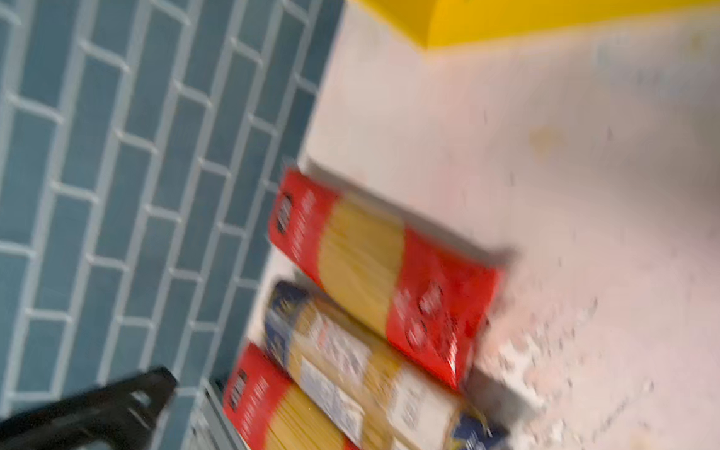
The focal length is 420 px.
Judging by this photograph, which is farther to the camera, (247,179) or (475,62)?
(247,179)

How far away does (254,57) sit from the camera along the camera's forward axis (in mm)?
515

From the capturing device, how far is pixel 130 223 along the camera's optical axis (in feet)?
1.574

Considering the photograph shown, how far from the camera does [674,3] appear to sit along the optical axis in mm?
229

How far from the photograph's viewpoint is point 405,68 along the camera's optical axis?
0.397m

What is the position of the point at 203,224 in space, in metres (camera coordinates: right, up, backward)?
(-0.187, -0.003, -0.526)

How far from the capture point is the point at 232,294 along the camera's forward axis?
0.571 meters

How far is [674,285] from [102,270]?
514 millimetres

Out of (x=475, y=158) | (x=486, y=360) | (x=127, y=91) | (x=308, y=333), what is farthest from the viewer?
(x=127, y=91)

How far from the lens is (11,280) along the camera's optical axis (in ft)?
1.416

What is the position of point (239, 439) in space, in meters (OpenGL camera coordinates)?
(-0.143, -0.241, -0.489)

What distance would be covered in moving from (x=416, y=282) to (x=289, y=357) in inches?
6.51

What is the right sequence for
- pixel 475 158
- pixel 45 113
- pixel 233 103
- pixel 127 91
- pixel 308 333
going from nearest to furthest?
pixel 475 158
pixel 308 333
pixel 45 113
pixel 127 91
pixel 233 103

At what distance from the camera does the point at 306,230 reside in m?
0.412

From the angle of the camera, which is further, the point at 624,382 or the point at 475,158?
the point at 475,158

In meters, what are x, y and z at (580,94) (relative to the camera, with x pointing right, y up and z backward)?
(0.134, 0.072, -0.263)

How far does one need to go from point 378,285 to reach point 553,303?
0.125 meters

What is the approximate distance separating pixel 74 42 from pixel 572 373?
1.580 feet

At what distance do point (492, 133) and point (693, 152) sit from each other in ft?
0.400

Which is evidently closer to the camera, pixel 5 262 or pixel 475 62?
pixel 475 62

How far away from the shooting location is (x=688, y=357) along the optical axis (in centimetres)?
19.1

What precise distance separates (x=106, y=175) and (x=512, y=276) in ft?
1.348

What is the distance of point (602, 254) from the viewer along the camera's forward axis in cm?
23.1
